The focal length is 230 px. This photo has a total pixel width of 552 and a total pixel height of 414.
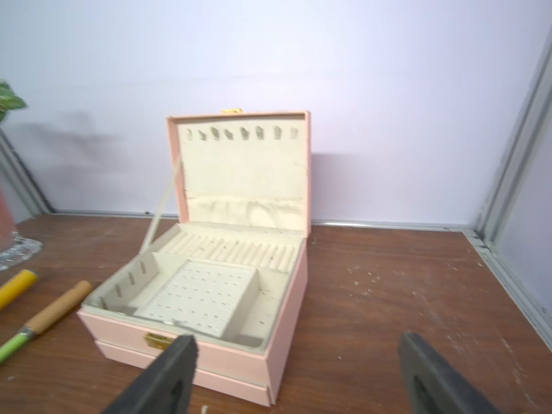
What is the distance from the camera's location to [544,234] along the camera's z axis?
33.0 cm

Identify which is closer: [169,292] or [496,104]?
[169,292]

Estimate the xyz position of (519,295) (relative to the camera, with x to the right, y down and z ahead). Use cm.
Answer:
(37.3, 12.6, 33.0)

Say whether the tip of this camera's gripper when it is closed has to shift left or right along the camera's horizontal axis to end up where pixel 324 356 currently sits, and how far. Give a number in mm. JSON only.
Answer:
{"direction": "right", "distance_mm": 56}

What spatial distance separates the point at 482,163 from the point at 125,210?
876 millimetres

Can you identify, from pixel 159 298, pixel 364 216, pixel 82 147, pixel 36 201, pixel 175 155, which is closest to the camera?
pixel 159 298

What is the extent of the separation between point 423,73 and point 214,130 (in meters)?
0.372

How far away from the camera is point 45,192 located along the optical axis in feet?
2.390

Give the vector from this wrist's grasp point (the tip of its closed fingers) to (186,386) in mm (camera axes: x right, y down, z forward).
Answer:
(-40, 11, -7)

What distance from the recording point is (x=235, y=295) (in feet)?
0.981

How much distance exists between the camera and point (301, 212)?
37.7 centimetres

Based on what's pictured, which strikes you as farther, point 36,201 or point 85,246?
point 36,201

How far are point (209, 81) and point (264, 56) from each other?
0.402ft

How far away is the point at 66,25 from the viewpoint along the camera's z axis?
492mm

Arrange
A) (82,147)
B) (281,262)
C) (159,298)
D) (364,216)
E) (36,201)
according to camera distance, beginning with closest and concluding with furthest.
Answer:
(159,298) < (281,262) < (364,216) < (82,147) < (36,201)

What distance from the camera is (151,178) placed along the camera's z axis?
618 mm

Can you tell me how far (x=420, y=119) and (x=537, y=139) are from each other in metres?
0.179

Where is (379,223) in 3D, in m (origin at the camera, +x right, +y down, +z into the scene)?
(0.242, 0.036, 0.526)

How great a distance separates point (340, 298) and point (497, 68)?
0.435 meters

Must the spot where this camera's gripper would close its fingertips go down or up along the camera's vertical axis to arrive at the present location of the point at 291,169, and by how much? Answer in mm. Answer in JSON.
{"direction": "up", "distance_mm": 106}

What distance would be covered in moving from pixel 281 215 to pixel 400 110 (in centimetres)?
29.3

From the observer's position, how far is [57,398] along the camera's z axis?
0.932 feet

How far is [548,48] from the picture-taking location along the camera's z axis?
0.328m

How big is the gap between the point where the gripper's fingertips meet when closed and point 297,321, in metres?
0.261

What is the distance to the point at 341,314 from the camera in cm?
33.6

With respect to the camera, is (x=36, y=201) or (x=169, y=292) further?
(x=36, y=201)

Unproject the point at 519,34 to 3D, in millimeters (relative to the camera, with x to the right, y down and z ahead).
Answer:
(376, -249, 336)
